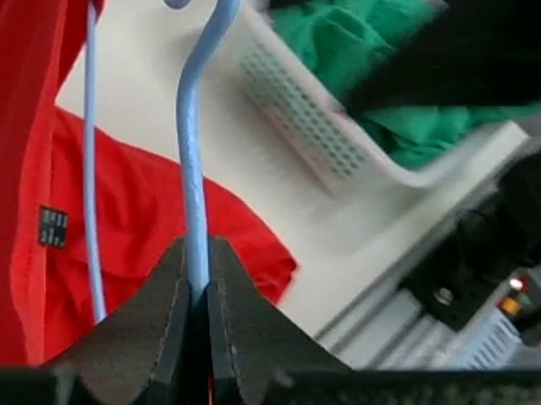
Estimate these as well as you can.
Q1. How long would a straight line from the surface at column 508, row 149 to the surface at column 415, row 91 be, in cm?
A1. 62.0

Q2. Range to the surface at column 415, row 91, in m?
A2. 0.250

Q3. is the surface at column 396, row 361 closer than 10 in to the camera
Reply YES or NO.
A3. NO.

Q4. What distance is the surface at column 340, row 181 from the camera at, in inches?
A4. 23.8

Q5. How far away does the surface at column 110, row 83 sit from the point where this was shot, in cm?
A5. 59.3

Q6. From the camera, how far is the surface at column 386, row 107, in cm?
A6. 25.2

